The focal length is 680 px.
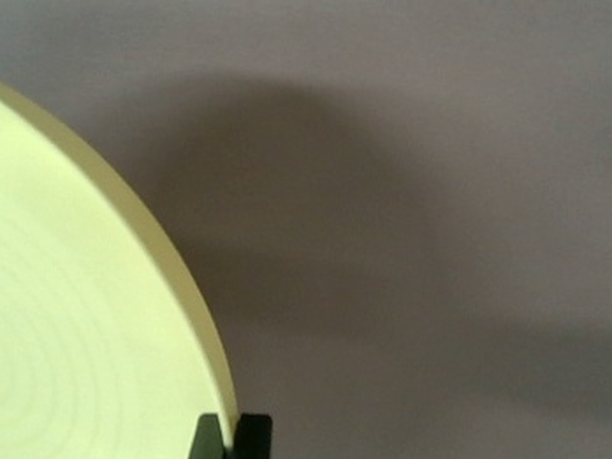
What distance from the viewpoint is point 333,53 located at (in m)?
0.229

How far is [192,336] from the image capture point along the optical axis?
0.465 feet

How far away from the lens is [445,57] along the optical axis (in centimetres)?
21.9

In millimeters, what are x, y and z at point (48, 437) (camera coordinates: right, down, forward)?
(-72, 58, 190)

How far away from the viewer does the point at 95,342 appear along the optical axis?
17.2 cm

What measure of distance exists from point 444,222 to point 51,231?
133 millimetres

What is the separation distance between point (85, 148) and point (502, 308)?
0.160m

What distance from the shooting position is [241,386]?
28.6cm

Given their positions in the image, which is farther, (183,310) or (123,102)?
(123,102)

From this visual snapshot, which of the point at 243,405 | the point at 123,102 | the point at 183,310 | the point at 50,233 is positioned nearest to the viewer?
the point at 183,310

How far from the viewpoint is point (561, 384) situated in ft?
0.808

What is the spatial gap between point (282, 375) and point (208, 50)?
5.17 inches

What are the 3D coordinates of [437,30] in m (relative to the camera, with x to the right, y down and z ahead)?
(0.042, -0.064, 0.217)

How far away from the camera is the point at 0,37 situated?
26.5 cm

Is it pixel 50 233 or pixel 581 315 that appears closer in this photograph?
pixel 50 233

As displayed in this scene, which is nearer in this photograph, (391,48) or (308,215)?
(391,48)

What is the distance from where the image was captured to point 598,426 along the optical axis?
248 mm

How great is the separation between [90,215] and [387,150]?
114 mm

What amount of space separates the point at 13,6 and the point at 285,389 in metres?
0.187

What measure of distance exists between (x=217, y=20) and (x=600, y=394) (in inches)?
7.42

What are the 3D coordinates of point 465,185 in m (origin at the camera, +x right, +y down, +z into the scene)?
(0.054, -0.015, 0.231)

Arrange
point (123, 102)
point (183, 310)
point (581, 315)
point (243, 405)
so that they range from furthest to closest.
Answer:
1. point (243, 405)
2. point (123, 102)
3. point (581, 315)
4. point (183, 310)

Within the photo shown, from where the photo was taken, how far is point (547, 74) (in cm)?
21.2
